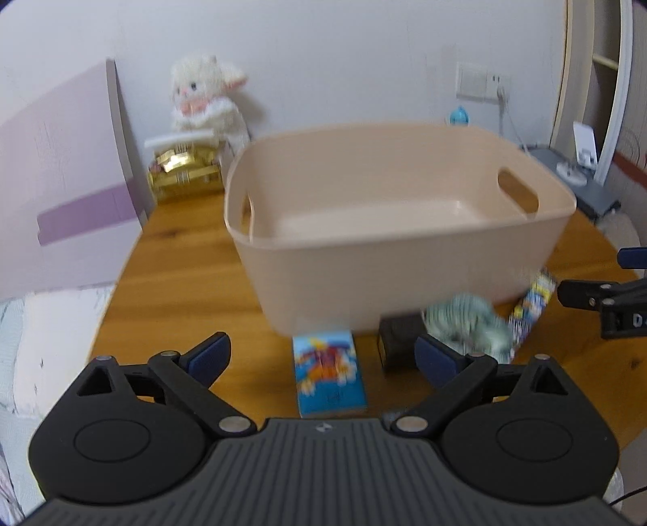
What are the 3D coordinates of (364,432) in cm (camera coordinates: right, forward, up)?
(0.9, 5.8, -3.6)

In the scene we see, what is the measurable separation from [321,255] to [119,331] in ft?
0.823

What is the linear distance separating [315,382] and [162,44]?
680 mm

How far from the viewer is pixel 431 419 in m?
0.061

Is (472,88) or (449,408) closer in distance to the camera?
(449,408)

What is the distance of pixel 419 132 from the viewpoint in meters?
0.324

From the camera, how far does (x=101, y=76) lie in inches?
16.09

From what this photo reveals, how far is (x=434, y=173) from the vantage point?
1.173ft

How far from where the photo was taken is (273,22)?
18.05 inches

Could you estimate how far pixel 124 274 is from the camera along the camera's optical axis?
13.04 inches

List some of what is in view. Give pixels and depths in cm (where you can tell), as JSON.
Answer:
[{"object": "white plush toy", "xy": [206, 101], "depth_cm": 46.2}, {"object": "blue picture box", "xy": [328, 374], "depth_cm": 20.6}, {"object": "wooden table", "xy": [174, 283], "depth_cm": 31.4}, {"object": "gold box", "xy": [186, 174], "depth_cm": 43.3}, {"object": "pink board", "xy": [61, 182]}, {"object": "black block", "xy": [398, 340], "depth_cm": 20.4}]

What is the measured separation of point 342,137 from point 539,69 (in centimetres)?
74.0

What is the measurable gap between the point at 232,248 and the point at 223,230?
4.5 centimetres

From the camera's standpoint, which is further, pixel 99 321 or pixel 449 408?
pixel 99 321

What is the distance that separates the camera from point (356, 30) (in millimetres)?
493

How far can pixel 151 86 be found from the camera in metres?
0.497

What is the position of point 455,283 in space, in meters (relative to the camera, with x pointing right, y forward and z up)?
(0.095, 0.207, -0.014)

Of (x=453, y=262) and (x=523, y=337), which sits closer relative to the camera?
(x=453, y=262)
